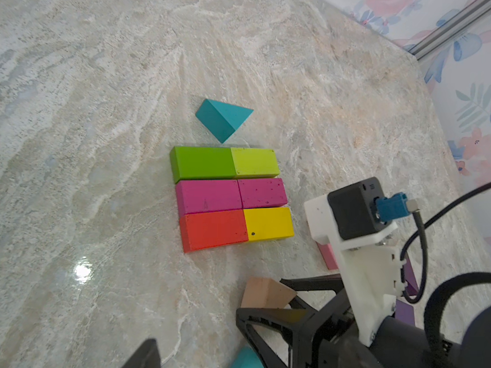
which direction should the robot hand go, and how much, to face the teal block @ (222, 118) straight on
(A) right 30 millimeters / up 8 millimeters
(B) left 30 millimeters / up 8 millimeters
B
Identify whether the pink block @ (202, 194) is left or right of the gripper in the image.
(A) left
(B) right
A
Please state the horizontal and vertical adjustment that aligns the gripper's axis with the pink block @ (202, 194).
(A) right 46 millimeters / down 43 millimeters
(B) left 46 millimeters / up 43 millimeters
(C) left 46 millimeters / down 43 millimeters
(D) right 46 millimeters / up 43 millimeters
C
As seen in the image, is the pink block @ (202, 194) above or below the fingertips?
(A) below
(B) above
B
